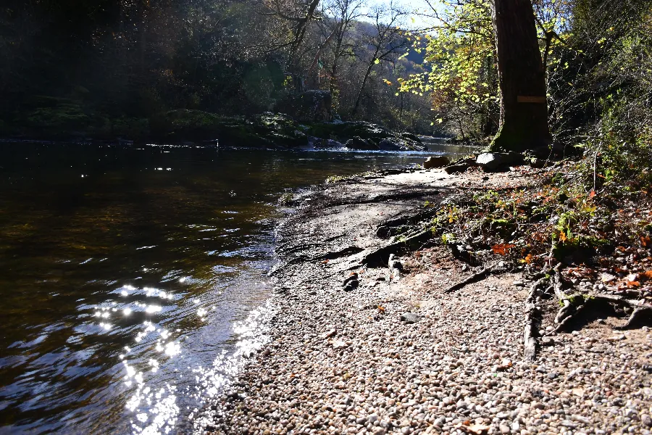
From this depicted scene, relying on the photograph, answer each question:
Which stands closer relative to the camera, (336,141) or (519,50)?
(519,50)

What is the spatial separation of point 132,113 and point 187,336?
31463mm

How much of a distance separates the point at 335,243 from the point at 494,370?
432cm

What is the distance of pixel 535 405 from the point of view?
2.46m

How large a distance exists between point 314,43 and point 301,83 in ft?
30.5

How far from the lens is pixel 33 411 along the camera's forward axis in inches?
125

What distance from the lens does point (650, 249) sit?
12.4 ft

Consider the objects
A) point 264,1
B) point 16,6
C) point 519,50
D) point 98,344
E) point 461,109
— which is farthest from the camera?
point 16,6

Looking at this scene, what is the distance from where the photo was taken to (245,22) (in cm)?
4016

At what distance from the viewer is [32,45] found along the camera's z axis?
29047 mm

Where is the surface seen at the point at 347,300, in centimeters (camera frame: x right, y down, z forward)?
(25, 95, 480)

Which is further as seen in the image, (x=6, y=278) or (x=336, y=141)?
(x=336, y=141)

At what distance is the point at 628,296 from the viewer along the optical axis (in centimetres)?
328

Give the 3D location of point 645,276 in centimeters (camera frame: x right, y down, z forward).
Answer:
(265, 49, 346)

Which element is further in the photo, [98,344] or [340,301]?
[340,301]

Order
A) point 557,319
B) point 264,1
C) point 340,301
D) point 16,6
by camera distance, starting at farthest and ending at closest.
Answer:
point 16,6 > point 264,1 > point 340,301 > point 557,319

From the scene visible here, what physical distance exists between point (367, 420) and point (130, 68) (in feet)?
120

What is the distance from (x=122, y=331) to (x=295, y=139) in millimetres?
28617

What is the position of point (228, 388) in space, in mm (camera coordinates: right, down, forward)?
(-804, 1415, 3447)

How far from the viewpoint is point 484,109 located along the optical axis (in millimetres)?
19281

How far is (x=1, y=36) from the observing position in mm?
27562

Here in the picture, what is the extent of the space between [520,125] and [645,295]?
8793mm

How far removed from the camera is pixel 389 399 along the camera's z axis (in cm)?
289
